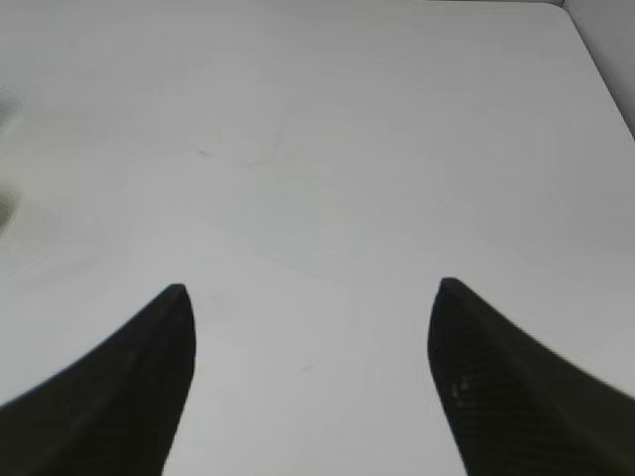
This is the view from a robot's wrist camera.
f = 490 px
Q: Work out how far pixel (x=448, y=235) is from the camera's viewpoint. Use mm. Number only.
A: 386
Q: depth check: pixel (x=176, y=322) vs pixel (x=374, y=118), which is farther
A: pixel (x=374, y=118)
Q: I'd like the distance from the camera to pixel (x=430, y=408). Use mm. Number only.
A: 308
Q: Looking at this photo, would you say pixel (x=15, y=302) is nearer to the camera than pixel (x=11, y=437)?
A: No.
Q: Work out how far pixel (x=14, y=219) is from the camera's viewpoint. Use mm. Number only.
A: 405
Q: Estimate how far pixel (x=374, y=118) lies from pixel (x=15, y=302) in the physical scene. Use mm. Number only.
A: 337
